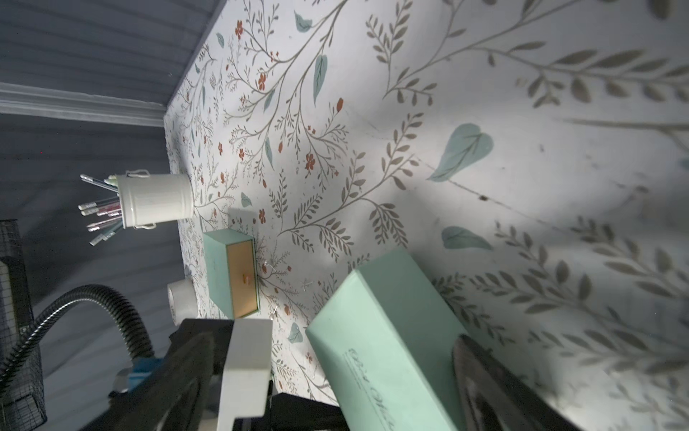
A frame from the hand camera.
am i left of the box at 384,333
Return a boolean.
Answer:
true
Estimate the camera's range to the box at 384,333. Report lengths in cm.
Answer:
9.7
